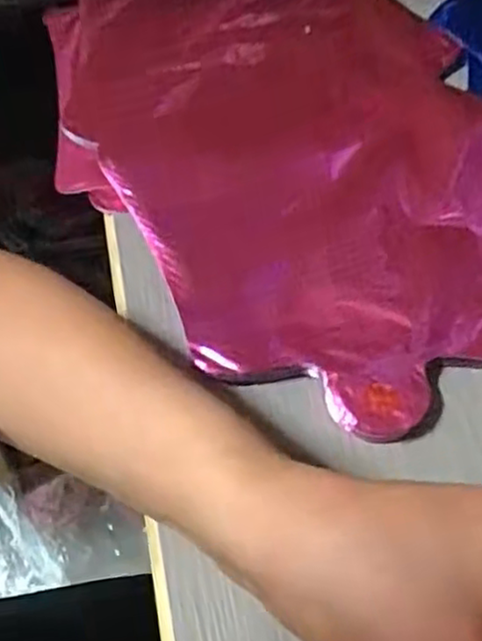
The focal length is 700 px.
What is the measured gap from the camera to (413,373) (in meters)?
0.33

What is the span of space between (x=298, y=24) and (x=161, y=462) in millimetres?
363

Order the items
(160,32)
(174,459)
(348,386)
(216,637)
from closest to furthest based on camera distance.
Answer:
1. (174,459)
2. (216,637)
3. (348,386)
4. (160,32)

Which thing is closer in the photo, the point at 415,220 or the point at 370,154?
the point at 415,220

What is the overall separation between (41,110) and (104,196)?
0.76m

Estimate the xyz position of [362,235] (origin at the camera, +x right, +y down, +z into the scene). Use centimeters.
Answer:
(6.2, -4.3, 38.8)

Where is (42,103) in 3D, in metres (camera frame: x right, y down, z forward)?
(-0.299, -0.320, 1.085)

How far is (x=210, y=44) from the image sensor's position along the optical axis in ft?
1.60

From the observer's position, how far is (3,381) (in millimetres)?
279

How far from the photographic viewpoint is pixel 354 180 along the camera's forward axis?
16.41 inches

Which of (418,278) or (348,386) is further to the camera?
(418,278)

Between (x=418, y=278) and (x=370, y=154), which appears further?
(x=370, y=154)

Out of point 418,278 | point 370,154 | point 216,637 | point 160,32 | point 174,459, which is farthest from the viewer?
point 160,32

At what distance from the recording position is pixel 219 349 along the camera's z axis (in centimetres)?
33.1

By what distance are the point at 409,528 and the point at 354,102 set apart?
1.095ft

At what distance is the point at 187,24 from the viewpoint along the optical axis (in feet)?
1.63

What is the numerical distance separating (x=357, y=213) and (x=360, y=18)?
0.17 metres

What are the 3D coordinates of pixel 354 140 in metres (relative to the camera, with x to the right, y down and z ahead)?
(0.064, -0.102, 0.439)

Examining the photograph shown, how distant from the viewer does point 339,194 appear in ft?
1.36

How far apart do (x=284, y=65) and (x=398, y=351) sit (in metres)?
0.23

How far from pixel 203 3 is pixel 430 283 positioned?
271mm

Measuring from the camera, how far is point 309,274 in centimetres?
37.2

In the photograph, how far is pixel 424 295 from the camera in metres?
0.36
